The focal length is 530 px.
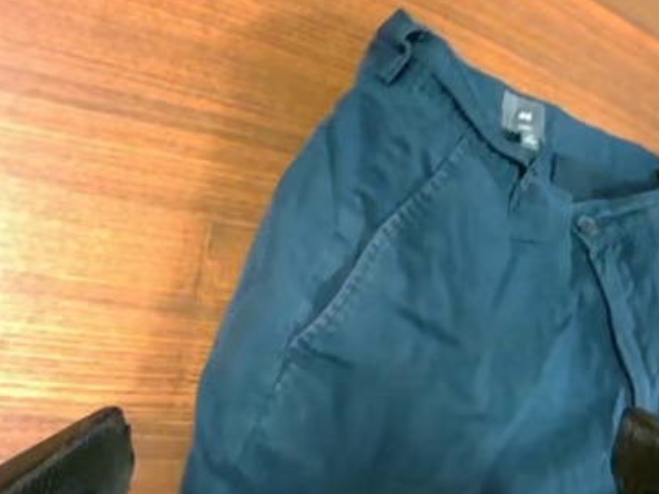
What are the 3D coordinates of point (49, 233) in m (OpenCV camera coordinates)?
(-0.127, -0.006, 0.255)

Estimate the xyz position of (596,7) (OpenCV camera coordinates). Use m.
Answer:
(0.241, -0.217, 0.456)

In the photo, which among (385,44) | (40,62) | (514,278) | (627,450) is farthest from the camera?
(514,278)

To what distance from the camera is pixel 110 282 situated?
26.0 centimetres

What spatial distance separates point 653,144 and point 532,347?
9.95 inches

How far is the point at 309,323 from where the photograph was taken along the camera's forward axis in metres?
0.264

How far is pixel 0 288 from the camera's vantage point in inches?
9.57

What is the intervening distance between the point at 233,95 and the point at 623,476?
270 millimetres

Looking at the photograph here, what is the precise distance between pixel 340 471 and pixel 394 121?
0.614ft

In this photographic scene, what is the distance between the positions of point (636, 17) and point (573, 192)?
0.213m

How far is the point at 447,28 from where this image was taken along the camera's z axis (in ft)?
1.242

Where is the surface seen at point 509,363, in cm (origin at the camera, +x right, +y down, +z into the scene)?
(11.6, 7.5, 33.1)

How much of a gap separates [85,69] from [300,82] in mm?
114

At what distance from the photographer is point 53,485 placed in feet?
0.250

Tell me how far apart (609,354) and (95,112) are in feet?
1.155

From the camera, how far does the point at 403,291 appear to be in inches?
11.51

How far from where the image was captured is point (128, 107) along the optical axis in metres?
0.280

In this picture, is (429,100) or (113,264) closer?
(113,264)

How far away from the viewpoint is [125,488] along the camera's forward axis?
98mm

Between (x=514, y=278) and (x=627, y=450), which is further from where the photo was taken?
(x=514, y=278)

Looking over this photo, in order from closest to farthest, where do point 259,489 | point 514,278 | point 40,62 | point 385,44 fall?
point 259,489 < point 40,62 < point 385,44 < point 514,278

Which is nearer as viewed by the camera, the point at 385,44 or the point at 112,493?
the point at 112,493

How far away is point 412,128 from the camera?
293 millimetres
